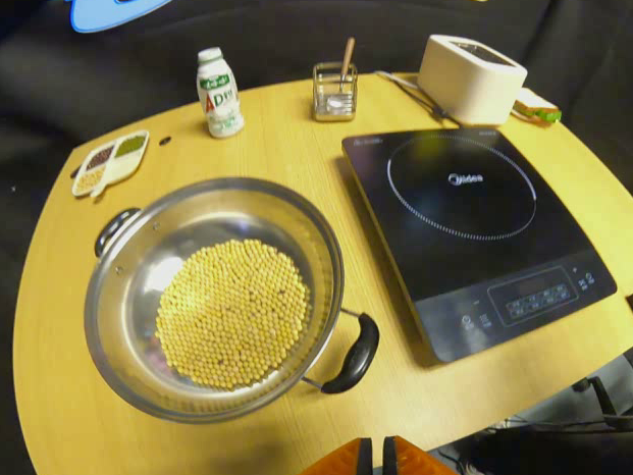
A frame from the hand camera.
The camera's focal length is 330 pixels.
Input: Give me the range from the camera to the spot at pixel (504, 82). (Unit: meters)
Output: about 0.429 m
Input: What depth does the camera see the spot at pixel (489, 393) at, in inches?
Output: about 9.9 in
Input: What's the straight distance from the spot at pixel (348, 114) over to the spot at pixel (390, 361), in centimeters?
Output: about 46.1 cm
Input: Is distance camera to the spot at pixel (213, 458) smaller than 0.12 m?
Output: nope
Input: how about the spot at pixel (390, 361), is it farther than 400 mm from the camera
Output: nope
